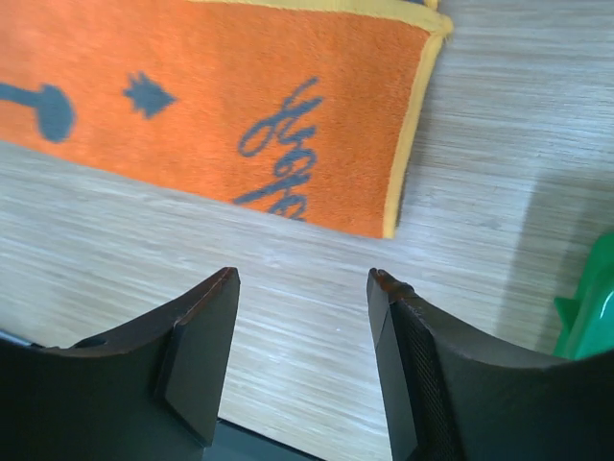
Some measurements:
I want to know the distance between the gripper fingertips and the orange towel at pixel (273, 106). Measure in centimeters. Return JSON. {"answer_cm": 10.6}
